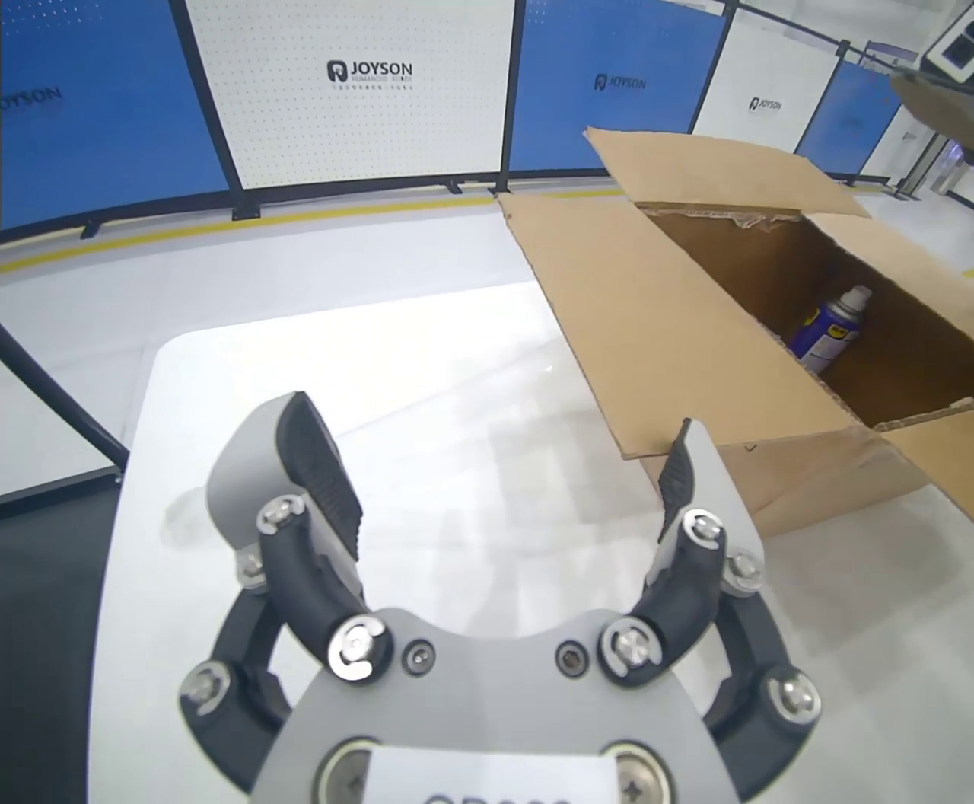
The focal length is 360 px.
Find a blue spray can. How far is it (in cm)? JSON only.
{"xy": [829, 326], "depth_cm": 33.0}
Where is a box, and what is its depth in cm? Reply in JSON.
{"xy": [684, 335], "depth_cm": 18.9}
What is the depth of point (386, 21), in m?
1.54
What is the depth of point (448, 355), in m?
0.39
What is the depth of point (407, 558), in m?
0.26
